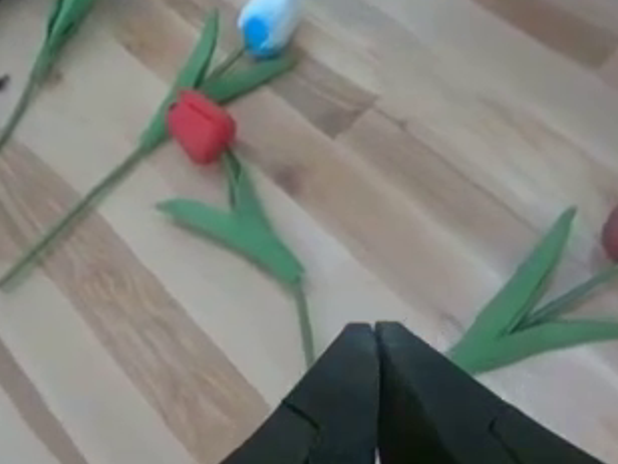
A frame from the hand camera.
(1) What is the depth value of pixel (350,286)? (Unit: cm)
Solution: 35.7
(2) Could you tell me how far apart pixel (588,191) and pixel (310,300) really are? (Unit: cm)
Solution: 16.3
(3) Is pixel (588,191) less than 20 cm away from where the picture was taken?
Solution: No
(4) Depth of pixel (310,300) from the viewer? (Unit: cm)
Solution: 35.8
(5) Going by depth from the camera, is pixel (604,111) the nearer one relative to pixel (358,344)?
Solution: No
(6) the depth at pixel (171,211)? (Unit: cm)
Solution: 38.5
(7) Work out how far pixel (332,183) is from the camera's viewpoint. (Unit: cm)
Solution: 38.5
